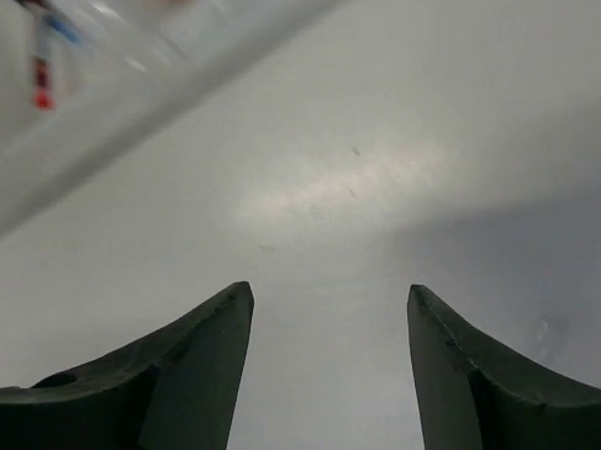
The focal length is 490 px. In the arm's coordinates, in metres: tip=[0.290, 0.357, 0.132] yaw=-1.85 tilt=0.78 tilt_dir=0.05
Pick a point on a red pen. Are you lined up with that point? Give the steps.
Red pen: at (37, 5)
Going straight down, the gripper lands at: (406, 240)
Offset right in the image ≈ -0.242 m
Offset up in the image ≈ 0.143 m
Image right, in the arm's axes = (cos(yaw), sin(yaw)) = (cos(-1.85), sin(-1.85)) = (-0.276, -0.961)
Image up, in the arm's axes = (-sin(yaw), cos(yaw)) = (0.961, -0.276)
Move = offset right × image right + offset up × image up = -0.242 × (-0.276, -0.961) + 0.143 × (0.961, -0.276) = (0.204, 0.193) m
Goal = tip + move = (0.290, 0.357) + (0.204, 0.193) = (0.494, 0.550) m
Distance to move = √(0.204² + 0.193²) = 0.281 m
Lined up (within 0.02 m)? 0.281 ≥ 0.02, so no
